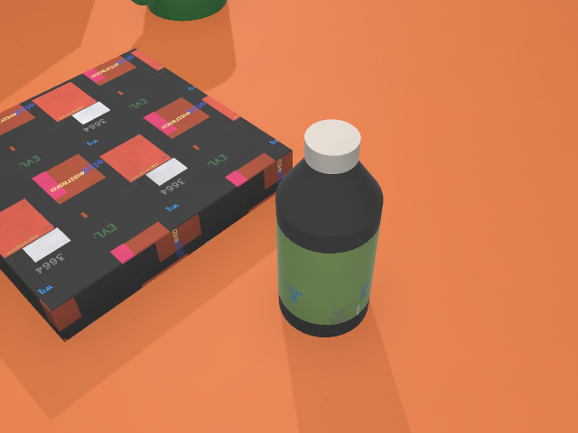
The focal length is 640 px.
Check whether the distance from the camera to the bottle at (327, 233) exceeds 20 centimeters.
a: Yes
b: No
a: Yes
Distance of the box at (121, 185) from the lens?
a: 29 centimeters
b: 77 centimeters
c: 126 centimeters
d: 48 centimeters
d: 48 centimeters
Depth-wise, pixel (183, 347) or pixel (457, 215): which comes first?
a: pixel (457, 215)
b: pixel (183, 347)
b: pixel (183, 347)
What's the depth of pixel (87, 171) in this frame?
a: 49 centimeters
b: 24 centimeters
a: 49 centimeters
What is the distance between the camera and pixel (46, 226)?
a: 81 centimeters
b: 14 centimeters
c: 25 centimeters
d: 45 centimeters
d: 45 centimeters
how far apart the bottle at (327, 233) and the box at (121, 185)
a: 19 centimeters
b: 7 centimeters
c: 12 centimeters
a: 19 centimeters
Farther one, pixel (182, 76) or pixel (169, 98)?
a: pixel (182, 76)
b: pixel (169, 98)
a: pixel (182, 76)
